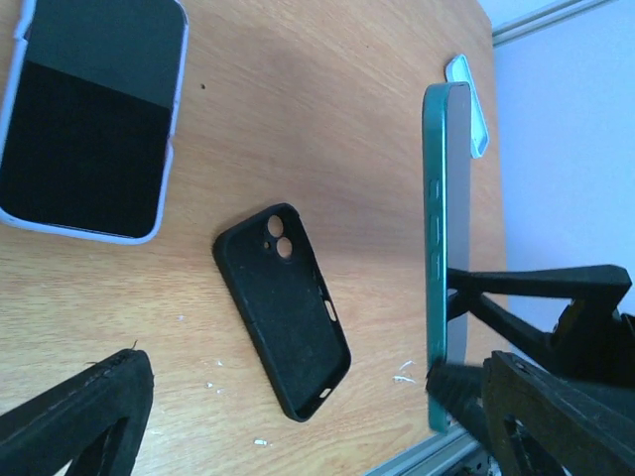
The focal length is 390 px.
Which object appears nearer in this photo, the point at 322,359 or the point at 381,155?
the point at 322,359

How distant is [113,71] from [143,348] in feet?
0.484

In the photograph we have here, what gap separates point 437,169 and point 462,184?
0.051 meters

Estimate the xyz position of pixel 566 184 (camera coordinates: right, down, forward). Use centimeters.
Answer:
(44.6, -8.9, 68.2)

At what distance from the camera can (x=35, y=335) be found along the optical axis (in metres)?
0.174

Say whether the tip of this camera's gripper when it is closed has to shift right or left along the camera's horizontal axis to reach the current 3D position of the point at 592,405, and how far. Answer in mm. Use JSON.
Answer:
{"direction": "right", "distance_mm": 48}

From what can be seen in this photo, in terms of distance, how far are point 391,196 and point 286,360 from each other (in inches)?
8.53

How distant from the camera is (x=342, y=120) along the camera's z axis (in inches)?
14.38

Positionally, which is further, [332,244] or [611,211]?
[611,211]

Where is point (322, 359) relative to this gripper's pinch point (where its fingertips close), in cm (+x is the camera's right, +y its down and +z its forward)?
(0.6, 6.5, 21.4)

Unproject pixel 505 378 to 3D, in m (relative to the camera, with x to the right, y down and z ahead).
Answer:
(0.041, 0.031, 0.083)

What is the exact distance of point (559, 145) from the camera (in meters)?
0.698

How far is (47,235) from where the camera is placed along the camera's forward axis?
181mm

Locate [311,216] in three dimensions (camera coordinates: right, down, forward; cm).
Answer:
(-0.3, -1.5, 32.0)

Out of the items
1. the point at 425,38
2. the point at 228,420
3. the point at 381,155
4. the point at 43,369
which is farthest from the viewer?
the point at 425,38

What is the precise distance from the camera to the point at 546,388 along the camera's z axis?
0.239ft

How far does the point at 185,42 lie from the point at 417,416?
1.350 feet

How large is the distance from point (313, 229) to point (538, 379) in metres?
0.250

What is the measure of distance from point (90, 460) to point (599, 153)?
0.807m

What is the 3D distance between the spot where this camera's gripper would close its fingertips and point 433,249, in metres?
0.067

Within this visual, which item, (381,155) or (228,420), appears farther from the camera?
(381,155)

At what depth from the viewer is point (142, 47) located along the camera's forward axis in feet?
0.699

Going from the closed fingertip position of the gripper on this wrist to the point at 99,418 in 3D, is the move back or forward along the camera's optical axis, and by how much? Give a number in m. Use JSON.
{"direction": "back", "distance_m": 0.023}

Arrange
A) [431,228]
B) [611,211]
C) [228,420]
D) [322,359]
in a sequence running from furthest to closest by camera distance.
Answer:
[611,211]
[322,359]
[228,420]
[431,228]

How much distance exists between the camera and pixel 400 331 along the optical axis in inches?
16.03

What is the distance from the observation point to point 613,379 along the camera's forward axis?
186mm

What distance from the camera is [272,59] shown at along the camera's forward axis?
0.996ft
